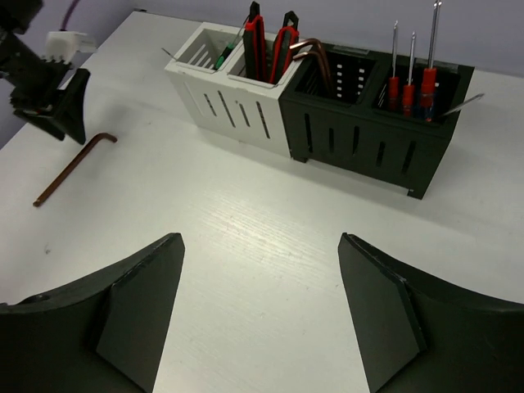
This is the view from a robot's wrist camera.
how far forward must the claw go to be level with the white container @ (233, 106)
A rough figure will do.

around 12 in

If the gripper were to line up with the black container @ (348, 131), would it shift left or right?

right

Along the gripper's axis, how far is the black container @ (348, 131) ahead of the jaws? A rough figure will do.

around 9 in

